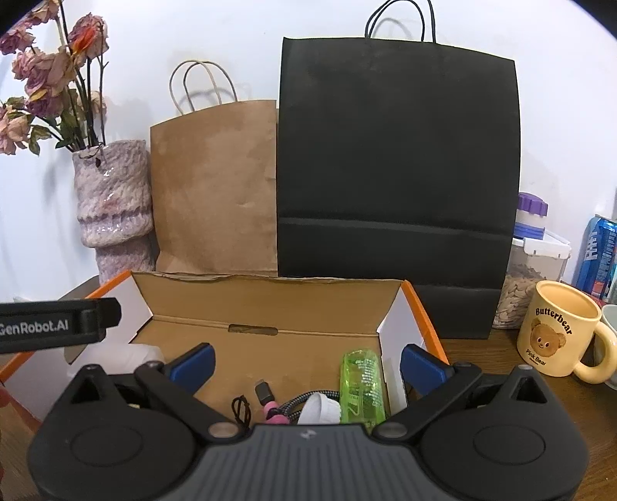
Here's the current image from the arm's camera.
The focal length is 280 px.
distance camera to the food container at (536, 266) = 10.2 inches
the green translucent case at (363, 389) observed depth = 7.6 inches
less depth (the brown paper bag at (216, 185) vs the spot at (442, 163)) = The spot at (442, 163)
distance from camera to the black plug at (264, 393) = 8.2 inches
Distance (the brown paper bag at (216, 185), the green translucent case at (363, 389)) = 11.2 inches
